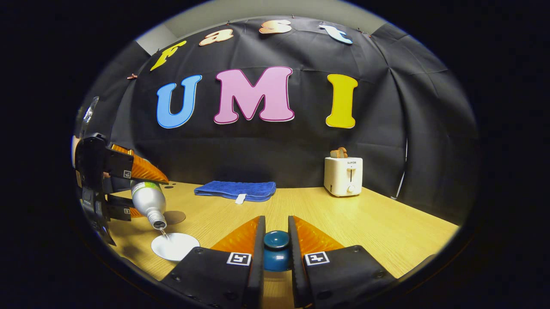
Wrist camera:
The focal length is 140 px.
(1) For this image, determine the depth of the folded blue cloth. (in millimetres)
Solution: 607 millimeters
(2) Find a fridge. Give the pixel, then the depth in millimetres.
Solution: Fridge not visible
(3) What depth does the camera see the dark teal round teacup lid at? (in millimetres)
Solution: 92 millimeters
